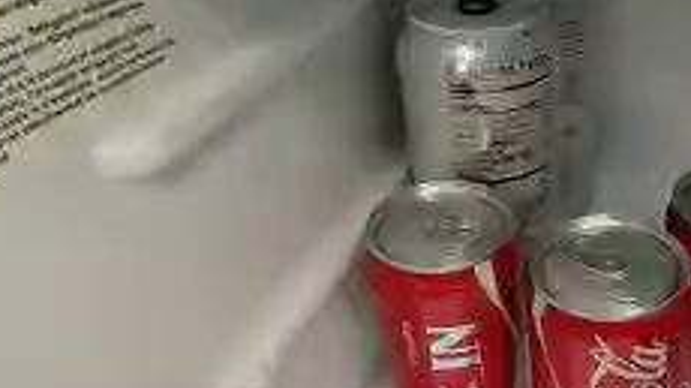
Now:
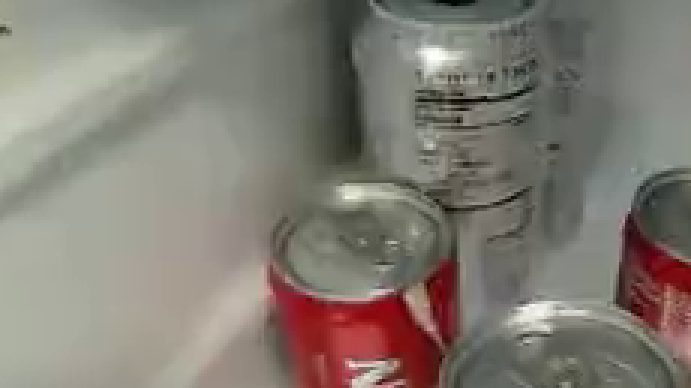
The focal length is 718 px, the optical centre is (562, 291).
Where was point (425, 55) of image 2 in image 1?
[456, 56]
